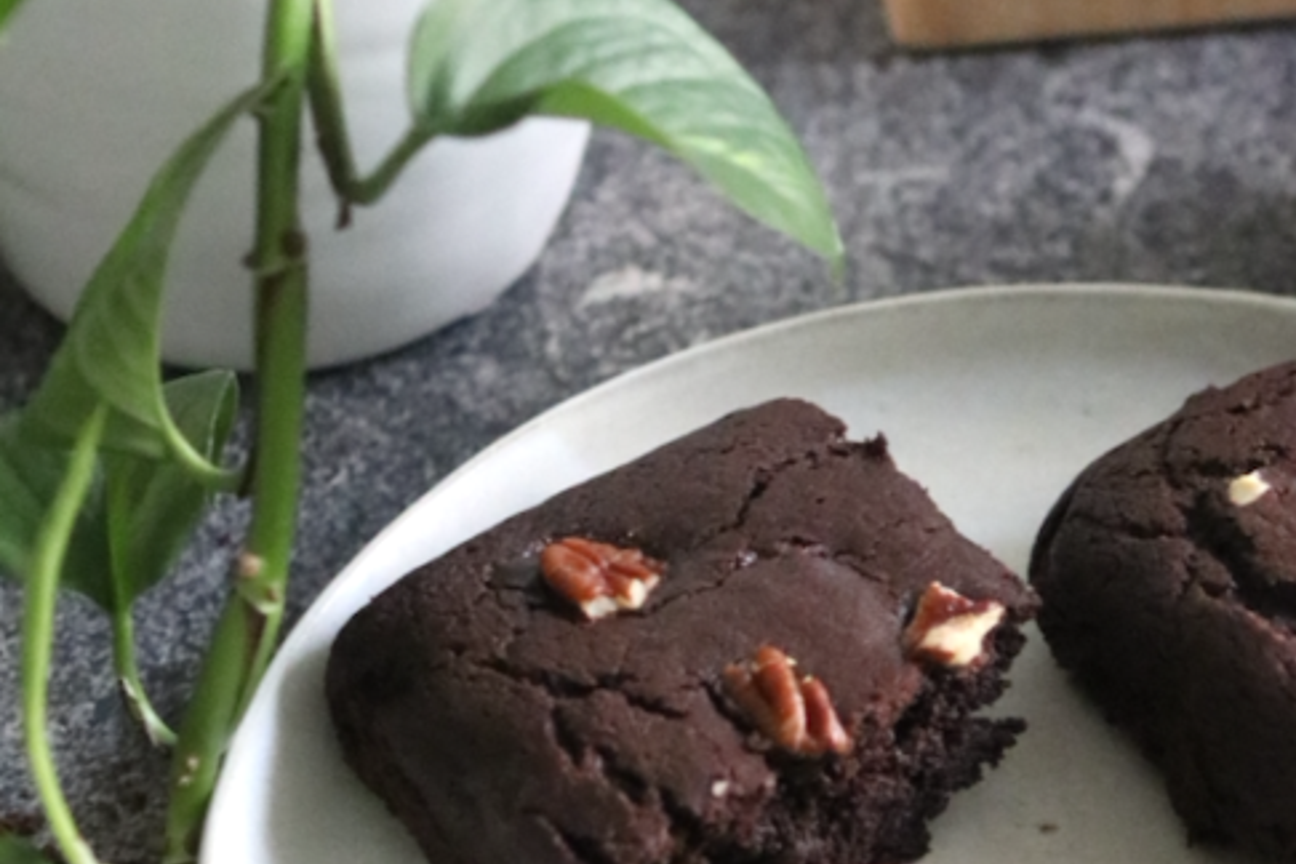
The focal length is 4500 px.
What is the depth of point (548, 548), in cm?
53.8
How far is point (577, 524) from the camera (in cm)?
54.4
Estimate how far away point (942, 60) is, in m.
0.685
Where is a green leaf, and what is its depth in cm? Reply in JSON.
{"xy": [606, 78], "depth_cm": 46.0}
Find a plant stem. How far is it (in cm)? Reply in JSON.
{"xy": [281, 126], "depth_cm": 48.1}
